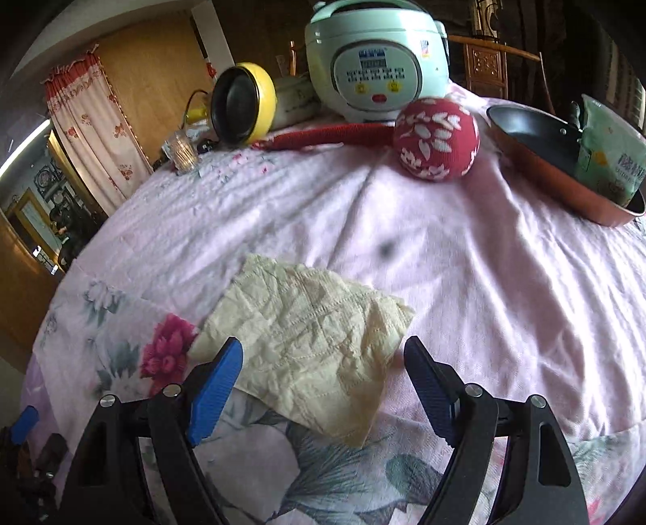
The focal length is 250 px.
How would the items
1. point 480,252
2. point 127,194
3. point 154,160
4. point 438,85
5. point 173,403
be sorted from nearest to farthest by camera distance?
point 173,403 < point 480,252 < point 438,85 < point 127,194 < point 154,160

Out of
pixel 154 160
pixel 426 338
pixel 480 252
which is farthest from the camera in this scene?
pixel 154 160

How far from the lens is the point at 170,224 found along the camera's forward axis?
25.3cm

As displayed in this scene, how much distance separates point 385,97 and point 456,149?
6.13 inches

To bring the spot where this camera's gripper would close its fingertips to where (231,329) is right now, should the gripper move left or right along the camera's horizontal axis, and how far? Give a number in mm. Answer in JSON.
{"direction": "left", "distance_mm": 56}

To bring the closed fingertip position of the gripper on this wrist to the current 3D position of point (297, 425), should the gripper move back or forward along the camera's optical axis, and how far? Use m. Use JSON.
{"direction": "back", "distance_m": 0.025}

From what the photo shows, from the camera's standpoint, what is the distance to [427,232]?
16.3 centimetres

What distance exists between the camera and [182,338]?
14.7 cm

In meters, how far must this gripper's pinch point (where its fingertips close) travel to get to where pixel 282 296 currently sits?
0.037

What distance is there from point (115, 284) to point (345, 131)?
31.6cm

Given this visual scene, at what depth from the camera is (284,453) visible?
9.6 centimetres

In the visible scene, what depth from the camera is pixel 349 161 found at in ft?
0.751

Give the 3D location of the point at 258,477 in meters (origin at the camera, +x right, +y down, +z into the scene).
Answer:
(-0.033, 0.099, 0.089)

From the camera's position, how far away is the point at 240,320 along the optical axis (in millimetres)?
140

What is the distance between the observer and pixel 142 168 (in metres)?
1.319

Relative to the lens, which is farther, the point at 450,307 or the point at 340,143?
the point at 340,143

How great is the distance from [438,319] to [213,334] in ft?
0.429

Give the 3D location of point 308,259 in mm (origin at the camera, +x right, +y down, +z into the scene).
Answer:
(-11, -10, 158)

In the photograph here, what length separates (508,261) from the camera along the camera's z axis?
0.131 metres

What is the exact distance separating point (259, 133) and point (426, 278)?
1.082 feet

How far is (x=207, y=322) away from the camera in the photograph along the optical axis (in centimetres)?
14.3

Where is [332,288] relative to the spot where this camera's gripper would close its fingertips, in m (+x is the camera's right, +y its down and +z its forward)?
(0.003, -0.029, 0.005)

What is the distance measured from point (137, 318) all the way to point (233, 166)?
23.5 centimetres

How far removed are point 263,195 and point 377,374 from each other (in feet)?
0.646

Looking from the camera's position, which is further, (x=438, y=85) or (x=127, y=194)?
(x=127, y=194)

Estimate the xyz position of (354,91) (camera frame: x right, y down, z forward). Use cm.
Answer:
(3.8, -23.4, 25.1)

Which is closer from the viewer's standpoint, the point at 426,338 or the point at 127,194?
the point at 426,338
